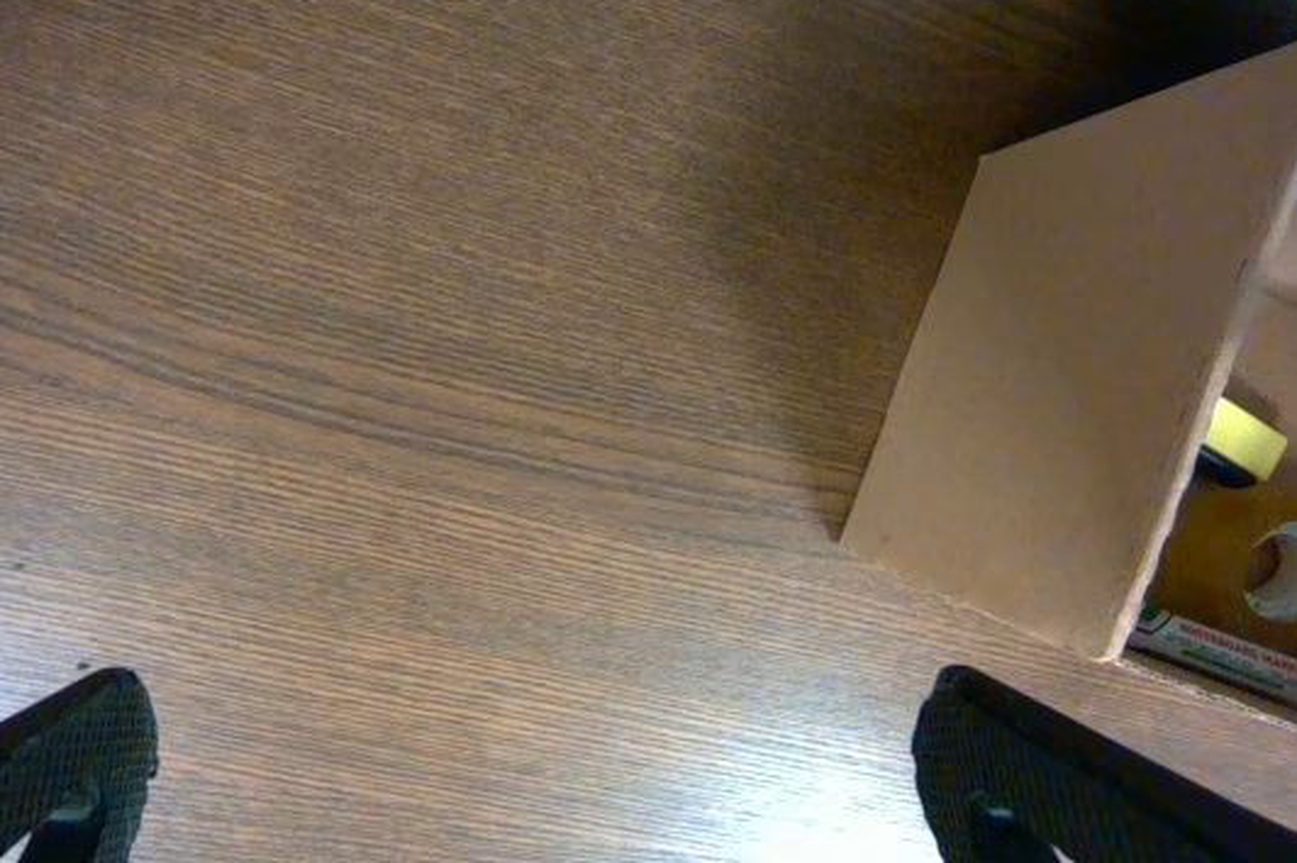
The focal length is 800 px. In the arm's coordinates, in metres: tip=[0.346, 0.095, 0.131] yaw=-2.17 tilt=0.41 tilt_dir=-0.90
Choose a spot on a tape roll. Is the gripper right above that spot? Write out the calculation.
Tape roll: pixel (1237, 525)
Where the gripper would land: (484, 510)
Gap right in the image ≈ 0.257 m
Gap up in the image ≈ -0.010 m
Image right, in the arm's axes = (cos(yaw), sin(yaw)) = (cos(-2.17), sin(-2.17)) = (-0.564, -0.826)
Image up, in the arm's axes = (-sin(yaw), cos(yaw)) = (0.826, -0.564)
Move = gap right * image right + gap up * image up = 0.257 * (-0.564, -0.826) + (-0.010) * (0.826, -0.564) = (-0.153, -0.207) m
Goal = tip + move = (0.346, 0.095) + (-0.153, -0.207) = (0.193, -0.112) m
Distance to move = sqrt((-0.153)^2 + (-0.207)^2) = 0.257 m
Lined up (within 0.02 m)? 0.257 >= 0.02, so no
